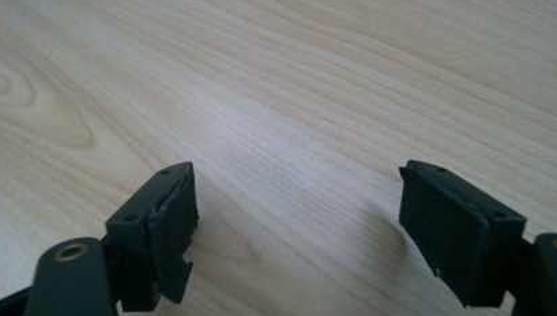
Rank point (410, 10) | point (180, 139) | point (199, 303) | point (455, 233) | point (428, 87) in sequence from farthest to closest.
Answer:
point (410, 10) > point (428, 87) > point (180, 139) > point (199, 303) > point (455, 233)

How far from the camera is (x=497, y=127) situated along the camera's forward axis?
133 millimetres

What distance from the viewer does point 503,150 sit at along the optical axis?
0.417 feet

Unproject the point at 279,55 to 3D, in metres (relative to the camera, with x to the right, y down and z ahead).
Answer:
(0.001, -0.051, 0.147)

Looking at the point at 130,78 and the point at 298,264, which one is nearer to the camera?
the point at 298,264

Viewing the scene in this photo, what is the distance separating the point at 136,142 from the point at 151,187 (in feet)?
0.173

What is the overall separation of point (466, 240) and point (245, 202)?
0.224 ft

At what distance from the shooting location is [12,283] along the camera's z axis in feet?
0.294

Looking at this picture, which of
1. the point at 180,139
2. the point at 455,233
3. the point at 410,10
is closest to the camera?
the point at 455,233

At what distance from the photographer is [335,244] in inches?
4.03

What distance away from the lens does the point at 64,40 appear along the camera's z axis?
14.3cm

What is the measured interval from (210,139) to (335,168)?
5.2cm

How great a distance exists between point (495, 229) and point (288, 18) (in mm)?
142

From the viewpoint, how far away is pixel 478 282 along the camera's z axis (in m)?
0.065

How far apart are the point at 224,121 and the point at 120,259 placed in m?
0.075

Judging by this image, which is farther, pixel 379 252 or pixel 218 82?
pixel 218 82

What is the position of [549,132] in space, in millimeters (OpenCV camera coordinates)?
(121, -11, 134)

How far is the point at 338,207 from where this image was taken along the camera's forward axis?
109 millimetres

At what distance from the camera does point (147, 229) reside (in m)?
0.061

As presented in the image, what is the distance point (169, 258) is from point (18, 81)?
122 mm

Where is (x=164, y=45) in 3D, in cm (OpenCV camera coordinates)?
(-5.7, -5.6, 14.5)

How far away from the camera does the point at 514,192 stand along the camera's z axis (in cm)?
11.7
